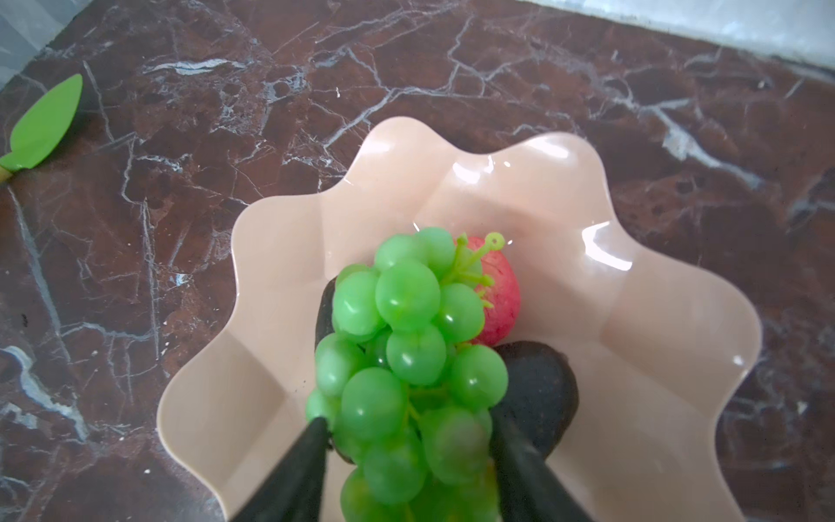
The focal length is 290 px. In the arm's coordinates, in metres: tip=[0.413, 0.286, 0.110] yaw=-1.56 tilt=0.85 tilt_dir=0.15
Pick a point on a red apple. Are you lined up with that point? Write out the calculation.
Red apple: at (499, 302)
Going straight down, the gripper lands at: (403, 430)
Offset right in the picture ≈ 0.041 m
Offset up in the picture ≈ 0.048 m
Picture right, in the arm's axes = (cos(yaw), sin(yaw)) = (cos(-1.56), sin(-1.56)) = (0.011, -1.000)
Picture up, in the arm's axes = (-sin(yaw), cos(yaw)) = (1.000, 0.011)
Move = offset right · picture right + offset up · picture up = 0.041 · (0.011, -1.000) + 0.048 · (1.000, 0.011) = (0.048, -0.040) m
Target = tip + move = (0.413, 0.286) + (0.048, -0.040) = (0.461, 0.246) m
Distance to move = √(0.048² + (-0.040)²) = 0.062 m
Lined up (within 0.02 m)? 0.062 ≥ 0.02, so no
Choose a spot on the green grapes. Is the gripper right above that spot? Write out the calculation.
Green grapes: at (407, 325)
Going straight down, the gripper lands at: (403, 430)
Offset right in the picture ≈ 0.005 m
Offset up in the picture ≈ 0.027 m
Picture right, in the arm's axes = (cos(yaw), sin(yaw)) = (cos(-1.56), sin(-1.56)) = (0.011, -1.000)
Picture up, in the arm's axes = (-sin(yaw), cos(yaw)) = (1.000, 0.011)
Move = offset right · picture right + offset up · picture up = 0.005 · (0.011, -1.000) + 0.027 · (1.000, 0.011) = (0.027, -0.005) m
Target = tip + move = (0.413, 0.286) + (0.027, -0.005) = (0.440, 0.281) m
Distance to move = √(0.027² + (-0.005)²) = 0.027 m
Lined up (within 0.02 m)? 0.027 ≥ 0.02, so no
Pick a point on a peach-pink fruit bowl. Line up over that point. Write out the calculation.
Peach-pink fruit bowl: at (655, 316)
Going straight down, the gripper lands at: (403, 430)
Offset right in the picture ≈ 0.112 m
Offset up in the picture ≈ 0.040 m
Picture right, in the arm's axes = (cos(yaw), sin(yaw)) = (cos(-1.56), sin(-1.56)) = (0.011, -1.000)
Picture up, in the arm's axes = (-sin(yaw), cos(yaw)) = (1.000, 0.011)
Move = offset right · picture right + offset up · picture up = 0.112 · (0.011, -1.000) + 0.040 · (1.000, 0.011) = (0.041, -0.112) m
Target = tip + move = (0.413, 0.286) + (0.041, -0.112) = (0.454, 0.174) m
Distance to move = √(0.041² + (-0.112)²) = 0.119 m
Lined up before the move (within 0.02 m)? 0.119 ≥ 0.02, so no
